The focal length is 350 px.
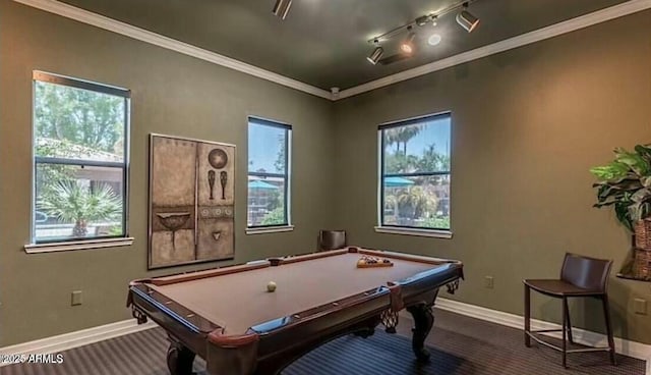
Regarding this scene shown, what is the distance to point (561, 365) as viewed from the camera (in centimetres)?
279

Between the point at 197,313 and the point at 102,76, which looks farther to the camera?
the point at 102,76

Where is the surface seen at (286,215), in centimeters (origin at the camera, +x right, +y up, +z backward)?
(-56, -40, -500)

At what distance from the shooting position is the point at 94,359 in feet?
9.40

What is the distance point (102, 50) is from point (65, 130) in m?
0.84

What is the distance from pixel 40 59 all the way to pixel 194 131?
4.73 ft

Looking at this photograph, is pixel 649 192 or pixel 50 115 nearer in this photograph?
pixel 649 192

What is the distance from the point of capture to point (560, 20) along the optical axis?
3322 mm

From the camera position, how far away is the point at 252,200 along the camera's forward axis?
459cm

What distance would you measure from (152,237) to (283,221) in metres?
1.80

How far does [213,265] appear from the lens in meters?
4.07

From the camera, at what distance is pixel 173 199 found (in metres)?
3.77

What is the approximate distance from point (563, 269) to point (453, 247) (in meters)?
1.16

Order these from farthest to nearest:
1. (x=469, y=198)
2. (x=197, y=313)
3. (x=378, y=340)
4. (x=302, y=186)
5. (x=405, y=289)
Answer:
(x=302, y=186) > (x=469, y=198) > (x=378, y=340) > (x=405, y=289) > (x=197, y=313)

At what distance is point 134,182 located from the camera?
11.6 ft

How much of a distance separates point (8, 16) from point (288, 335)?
345cm

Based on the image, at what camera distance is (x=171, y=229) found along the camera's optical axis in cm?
375

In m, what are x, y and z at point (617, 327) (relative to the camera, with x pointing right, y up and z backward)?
(2.55, -1.22, -3.08)

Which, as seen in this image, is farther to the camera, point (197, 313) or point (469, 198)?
point (469, 198)

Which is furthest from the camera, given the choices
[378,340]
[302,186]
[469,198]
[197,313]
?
[302,186]

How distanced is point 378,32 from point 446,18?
0.65 metres

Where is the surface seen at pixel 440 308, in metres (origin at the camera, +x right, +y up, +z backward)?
(1.39, -1.45, -4.25)

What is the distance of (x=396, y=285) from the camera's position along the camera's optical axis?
216 cm
